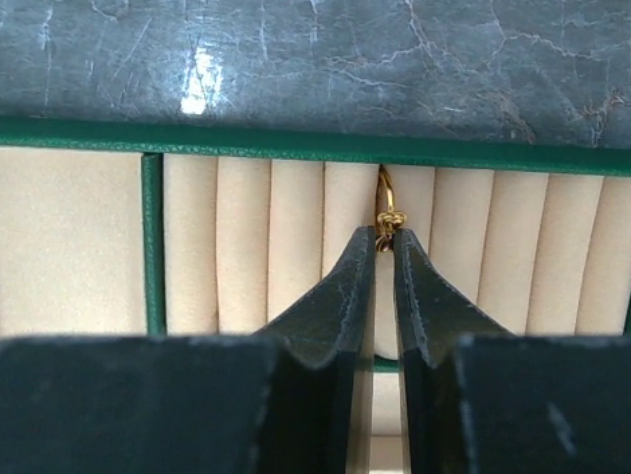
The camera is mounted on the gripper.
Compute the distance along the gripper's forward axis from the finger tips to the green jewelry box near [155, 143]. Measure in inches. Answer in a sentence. The axial distance from the jaws to the green jewelry box near [155, 143] is 0.6 inches.
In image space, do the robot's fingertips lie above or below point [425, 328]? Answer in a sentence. In the image, the robot's fingertips are above point [425, 328].
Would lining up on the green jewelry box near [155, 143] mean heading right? no
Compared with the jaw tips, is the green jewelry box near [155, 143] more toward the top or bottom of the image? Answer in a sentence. The green jewelry box near [155, 143] is nearer the top of the image than the jaw tips.
